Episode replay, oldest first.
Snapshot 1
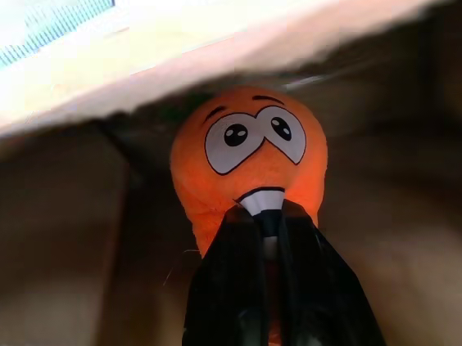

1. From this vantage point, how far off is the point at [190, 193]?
around 10.8 cm
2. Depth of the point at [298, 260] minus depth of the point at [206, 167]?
around -3.2 cm
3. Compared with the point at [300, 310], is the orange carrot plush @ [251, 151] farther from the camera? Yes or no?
yes
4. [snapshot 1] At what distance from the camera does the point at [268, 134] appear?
around 10.1 cm
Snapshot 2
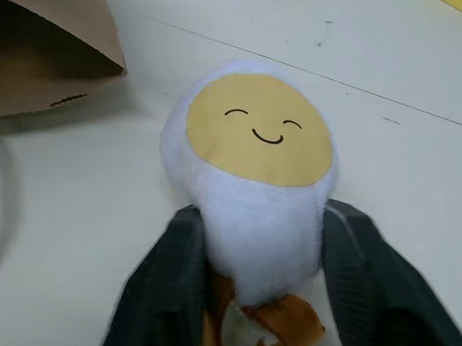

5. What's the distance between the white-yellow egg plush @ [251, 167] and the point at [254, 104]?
around 2.4 cm
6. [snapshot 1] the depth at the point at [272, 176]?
around 9.4 cm
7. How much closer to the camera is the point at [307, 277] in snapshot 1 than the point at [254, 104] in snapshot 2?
3.3 cm
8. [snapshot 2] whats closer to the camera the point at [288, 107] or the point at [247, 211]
the point at [247, 211]
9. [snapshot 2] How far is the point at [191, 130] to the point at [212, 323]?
around 5.4 cm
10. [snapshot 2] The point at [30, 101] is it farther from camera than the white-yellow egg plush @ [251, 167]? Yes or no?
yes
